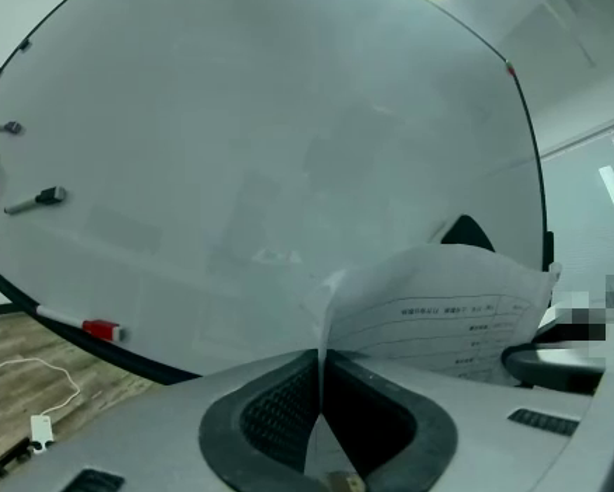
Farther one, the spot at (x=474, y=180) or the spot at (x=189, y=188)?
the spot at (x=474, y=180)

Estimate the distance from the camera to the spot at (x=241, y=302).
17.9 centimetres

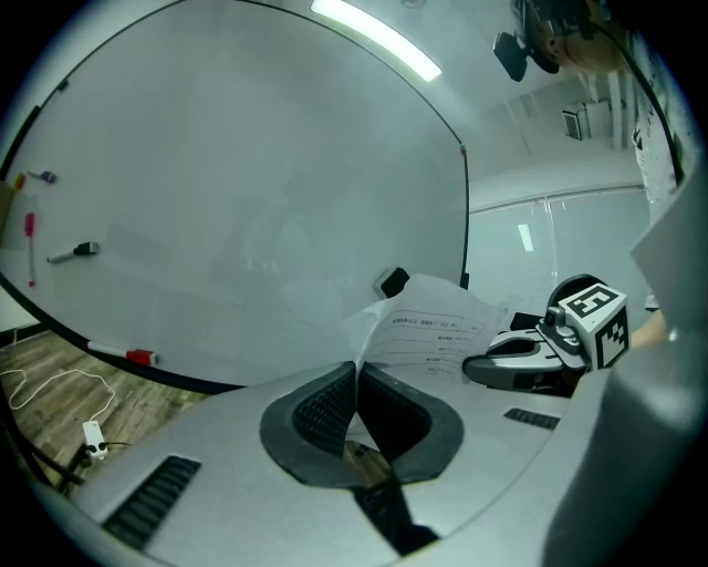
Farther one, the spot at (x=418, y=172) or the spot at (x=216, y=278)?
the spot at (x=418, y=172)

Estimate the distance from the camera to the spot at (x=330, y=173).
22.9 centimetres

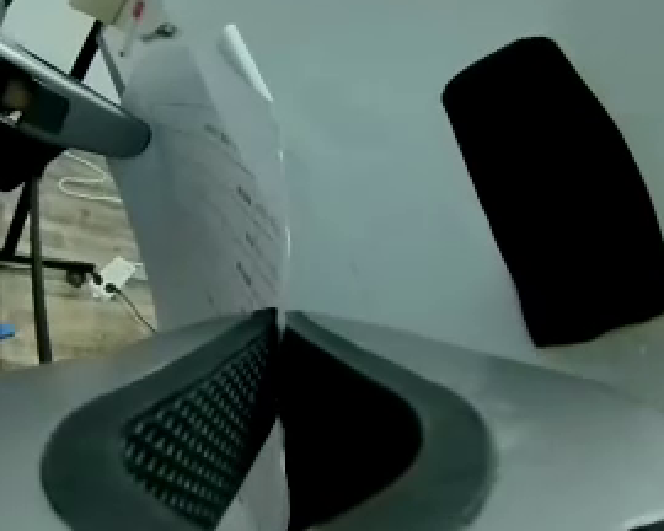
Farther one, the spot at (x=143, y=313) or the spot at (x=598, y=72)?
the spot at (x=143, y=313)

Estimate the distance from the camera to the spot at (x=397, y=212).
18.9 centimetres

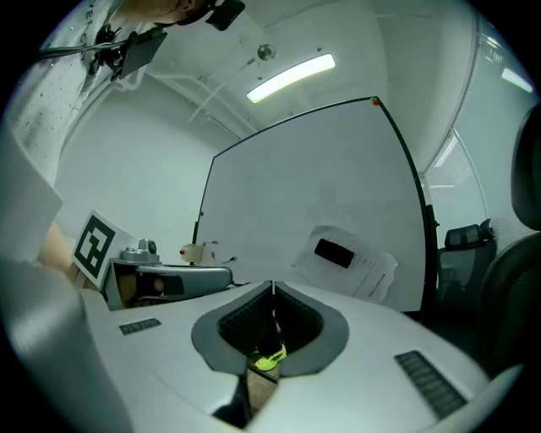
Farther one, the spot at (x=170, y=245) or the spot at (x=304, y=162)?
the spot at (x=170, y=245)

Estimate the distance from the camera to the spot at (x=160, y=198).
147.4 centimetres

